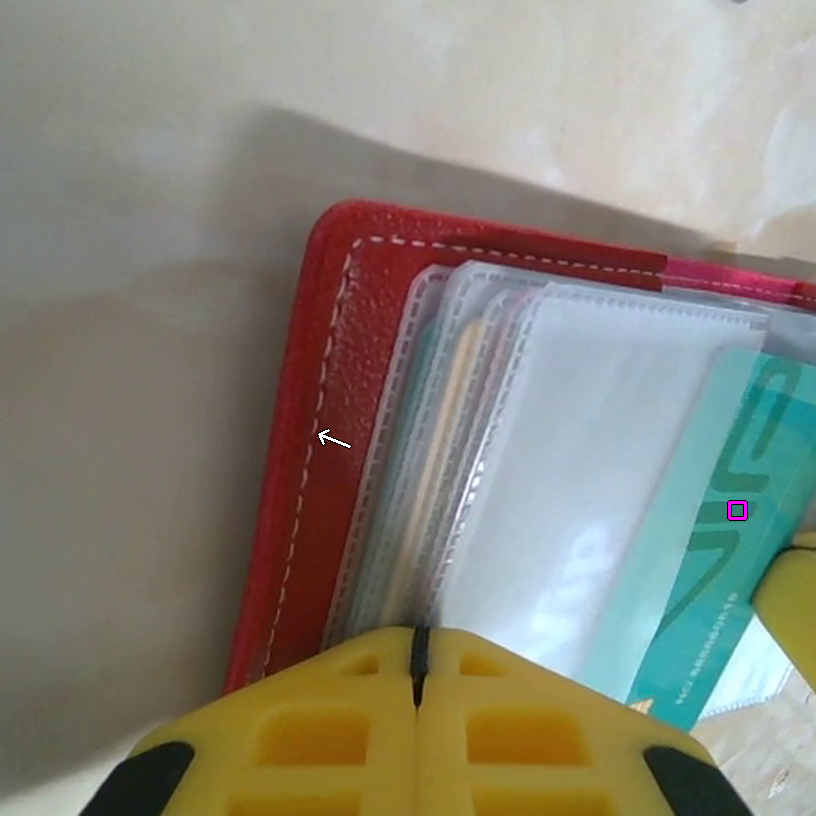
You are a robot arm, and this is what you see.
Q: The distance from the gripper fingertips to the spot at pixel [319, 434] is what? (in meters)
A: Distance from the fingertips to the spot at pixel [319, 434]: 0.037 metres.
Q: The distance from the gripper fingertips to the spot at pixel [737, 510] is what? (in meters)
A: Straight-line range from the fingertips to the spot at pixel [737, 510]: 0.067 metres.
